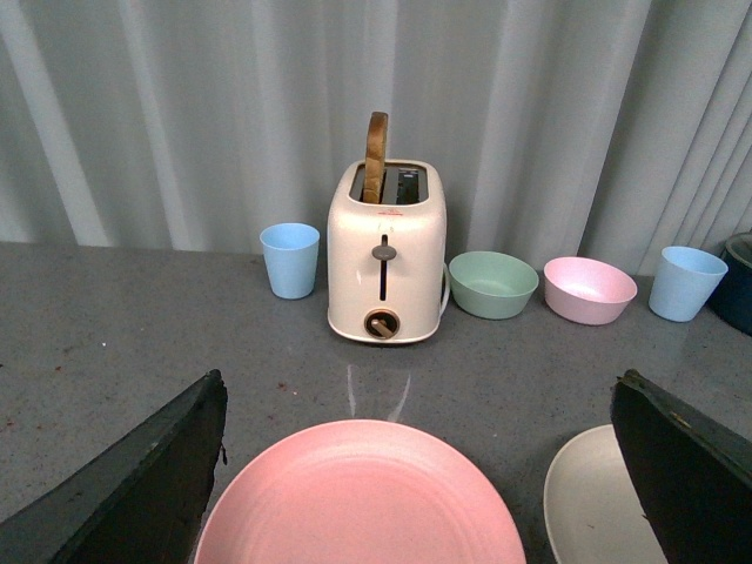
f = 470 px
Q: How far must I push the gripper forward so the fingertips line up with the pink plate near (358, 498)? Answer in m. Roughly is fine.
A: Roughly 0.17 meters ahead of the tips.
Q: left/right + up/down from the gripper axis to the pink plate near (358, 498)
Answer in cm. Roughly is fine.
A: Move the gripper 2 centimeters to the left and 28 centimeters down.
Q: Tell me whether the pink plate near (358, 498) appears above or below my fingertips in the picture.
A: In the picture, the pink plate near (358, 498) is below the fingertips.
